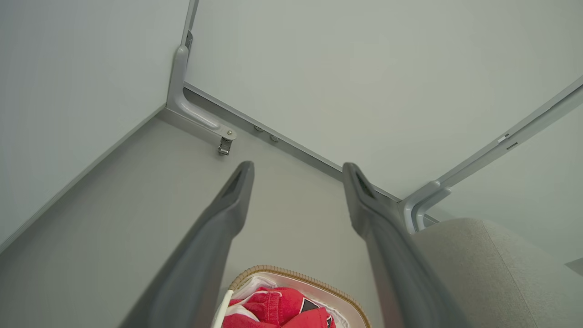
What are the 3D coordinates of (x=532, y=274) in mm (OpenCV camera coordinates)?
(557, 236, 477)

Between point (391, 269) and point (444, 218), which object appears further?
point (444, 218)

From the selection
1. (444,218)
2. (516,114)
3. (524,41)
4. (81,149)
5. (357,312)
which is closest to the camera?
(81,149)

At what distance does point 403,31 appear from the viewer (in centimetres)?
56.5

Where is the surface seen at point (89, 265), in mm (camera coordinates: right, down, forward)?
(-390, 178, 406)

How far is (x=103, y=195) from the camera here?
0.495m

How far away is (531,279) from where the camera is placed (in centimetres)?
46.7

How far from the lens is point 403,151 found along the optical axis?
2.649 feet

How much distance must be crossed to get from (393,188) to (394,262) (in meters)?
0.943

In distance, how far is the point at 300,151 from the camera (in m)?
0.934

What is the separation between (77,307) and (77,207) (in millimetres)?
204

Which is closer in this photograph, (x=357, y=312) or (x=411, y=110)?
(x=357, y=312)

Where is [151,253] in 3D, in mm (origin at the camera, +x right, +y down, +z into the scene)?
(-306, 175, 472)

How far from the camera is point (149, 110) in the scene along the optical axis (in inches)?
22.49

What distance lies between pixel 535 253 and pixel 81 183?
45.11 inches

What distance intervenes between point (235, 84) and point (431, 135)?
68.4 cm

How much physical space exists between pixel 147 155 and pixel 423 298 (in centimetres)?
71.2

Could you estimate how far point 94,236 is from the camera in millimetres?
438

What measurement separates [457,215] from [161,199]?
45.89 inches

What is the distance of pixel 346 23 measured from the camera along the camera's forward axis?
57.5cm

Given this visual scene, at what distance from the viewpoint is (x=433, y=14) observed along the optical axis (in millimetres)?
526

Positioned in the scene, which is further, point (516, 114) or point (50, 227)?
point (516, 114)

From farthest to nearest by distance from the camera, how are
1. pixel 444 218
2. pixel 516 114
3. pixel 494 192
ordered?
pixel 444 218, pixel 494 192, pixel 516 114
